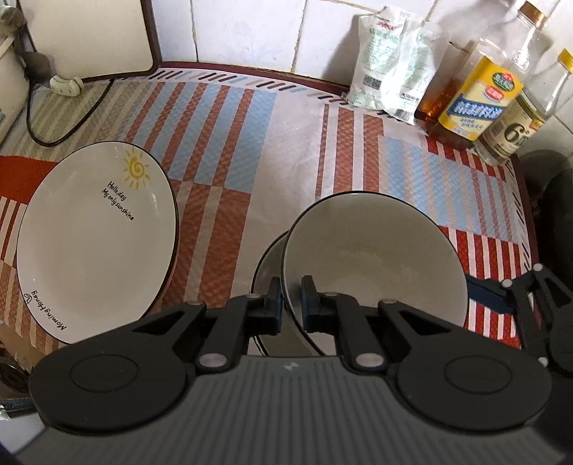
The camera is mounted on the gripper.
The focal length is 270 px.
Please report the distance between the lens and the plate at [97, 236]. 218 millimeters
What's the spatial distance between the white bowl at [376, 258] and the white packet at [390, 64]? 252 millimeters
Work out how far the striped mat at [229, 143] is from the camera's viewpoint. 295 millimeters
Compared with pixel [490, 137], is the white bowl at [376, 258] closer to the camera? Yes
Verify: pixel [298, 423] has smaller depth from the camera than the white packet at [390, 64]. Yes
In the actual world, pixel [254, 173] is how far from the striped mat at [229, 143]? 50 millimeters
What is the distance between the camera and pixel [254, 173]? 284 millimeters
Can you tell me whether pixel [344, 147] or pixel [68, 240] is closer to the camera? Pixel [68, 240]
